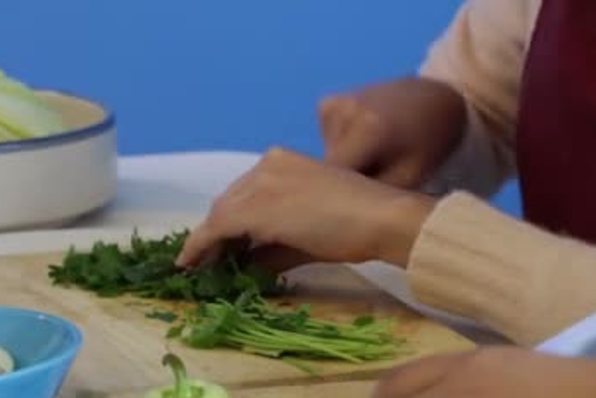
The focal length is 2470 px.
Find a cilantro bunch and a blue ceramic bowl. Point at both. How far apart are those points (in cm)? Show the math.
Cilantro bunch: pixel (283, 331), depth ~ 171.9 cm
Blue ceramic bowl: pixel (11, 391), depth ~ 146.5 cm
Gap in the image plane ~ 15.9 cm
Depth gap = 171.9 - 146.5 = 25.4 cm
Straight-line distance = sqrt(gap in the image plane**2 + depth gap**2) = sqrt(15.9**2 + 25.4**2) = 30.0 cm
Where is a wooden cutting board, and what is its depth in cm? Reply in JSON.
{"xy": [143, 336], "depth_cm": 175.1}
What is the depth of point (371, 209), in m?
1.843
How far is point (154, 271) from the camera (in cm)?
188.3
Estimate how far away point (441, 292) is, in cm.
178.0
